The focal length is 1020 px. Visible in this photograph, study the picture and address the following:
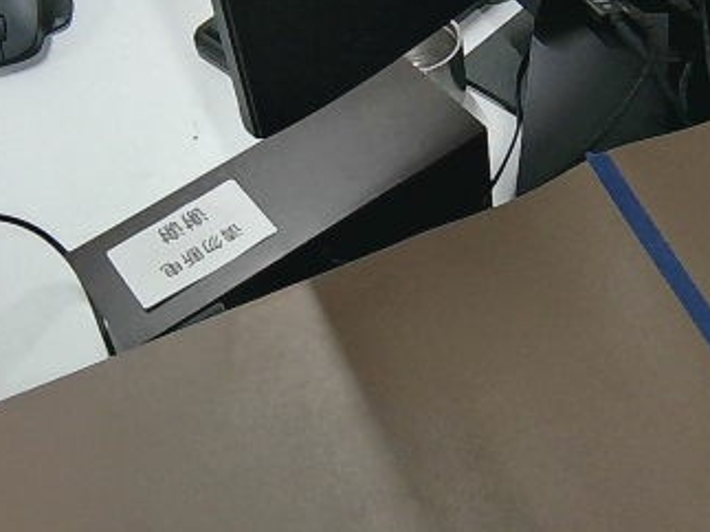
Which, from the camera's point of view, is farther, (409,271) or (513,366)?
(409,271)

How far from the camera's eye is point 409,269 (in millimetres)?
463

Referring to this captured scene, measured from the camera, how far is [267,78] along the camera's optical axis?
1.482 ft

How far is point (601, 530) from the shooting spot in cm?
38.1

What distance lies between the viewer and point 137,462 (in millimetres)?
427

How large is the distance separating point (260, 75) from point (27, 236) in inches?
10.68

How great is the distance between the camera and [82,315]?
61.0 cm

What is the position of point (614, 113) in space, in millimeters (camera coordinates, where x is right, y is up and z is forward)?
(151, 89, 585)

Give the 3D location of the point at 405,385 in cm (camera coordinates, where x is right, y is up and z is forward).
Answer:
(2.1, -5.0, 42.9)

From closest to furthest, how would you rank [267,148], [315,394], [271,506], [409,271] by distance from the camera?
1. [271,506]
2. [315,394]
3. [409,271]
4. [267,148]

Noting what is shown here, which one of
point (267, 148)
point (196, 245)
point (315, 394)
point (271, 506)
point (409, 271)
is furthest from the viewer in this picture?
point (267, 148)

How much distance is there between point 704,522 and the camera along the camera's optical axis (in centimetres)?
37.6

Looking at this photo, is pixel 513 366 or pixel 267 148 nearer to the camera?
pixel 513 366

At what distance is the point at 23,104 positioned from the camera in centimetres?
73.0

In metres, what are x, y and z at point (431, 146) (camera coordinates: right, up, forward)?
(0.042, 0.066, 0.554)

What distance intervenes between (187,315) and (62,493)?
117 mm

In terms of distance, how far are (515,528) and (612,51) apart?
0.335 meters

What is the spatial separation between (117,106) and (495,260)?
0.360m

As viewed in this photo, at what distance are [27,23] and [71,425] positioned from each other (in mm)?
408

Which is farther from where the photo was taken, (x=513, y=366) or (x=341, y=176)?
(x=341, y=176)

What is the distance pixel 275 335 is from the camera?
1.486ft

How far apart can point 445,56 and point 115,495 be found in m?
0.336

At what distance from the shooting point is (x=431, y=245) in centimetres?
46.9
